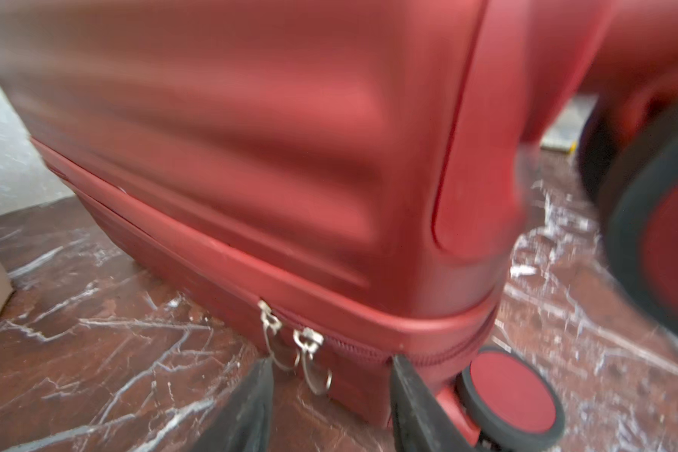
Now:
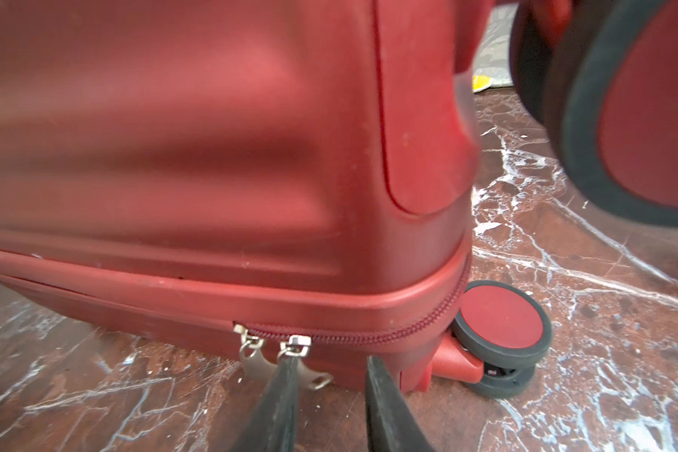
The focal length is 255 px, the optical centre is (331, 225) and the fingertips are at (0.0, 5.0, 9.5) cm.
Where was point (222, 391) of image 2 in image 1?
[255, 351]
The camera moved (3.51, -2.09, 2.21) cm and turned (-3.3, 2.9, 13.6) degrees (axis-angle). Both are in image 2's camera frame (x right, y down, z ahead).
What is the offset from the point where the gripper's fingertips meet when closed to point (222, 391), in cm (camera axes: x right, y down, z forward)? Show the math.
Match in image 1: (255, 351)
Lens distortion: small
Without the rotation = (255, 351) rotated by (3.3, -2.9, -13.6) degrees = (273, 350)
Parallax in x = 273 - 222 = 51 px
Pixels from centre = 273 - 331 = -58 px
Depth = (focal length · move right - pixels from centre · move ahead) / parallax = (255 · 3.51 - (-58) · 2.21) / 51 = (895.05 - (-128.18)) / 51 = 1023.23 / 51 = 20.1 cm
Right of the camera ≈ -8.5 cm
Down from the camera ≈ 12.3 cm
From the fingertips = (right, down, depth) - fingertips = (-8.5, 12.3, 20.1) - (0.0, 5.0, 9.5) = (-8.5, 7.3, 10.6) cm
If I closed now, would that point be between the fingertips? no
